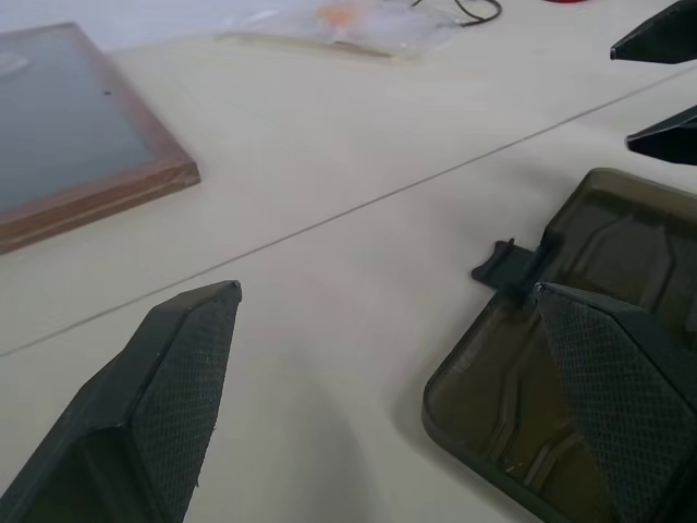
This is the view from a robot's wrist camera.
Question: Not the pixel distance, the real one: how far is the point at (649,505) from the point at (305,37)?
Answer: Around 51.2 cm, point to point.

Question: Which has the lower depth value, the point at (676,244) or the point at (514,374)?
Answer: The point at (514,374).

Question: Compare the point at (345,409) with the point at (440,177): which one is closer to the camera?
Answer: The point at (345,409) is in front.

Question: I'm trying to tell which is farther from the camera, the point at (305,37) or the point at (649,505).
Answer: The point at (305,37) is further away.

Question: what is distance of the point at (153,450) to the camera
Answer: Somewhere near 6.0 cm.

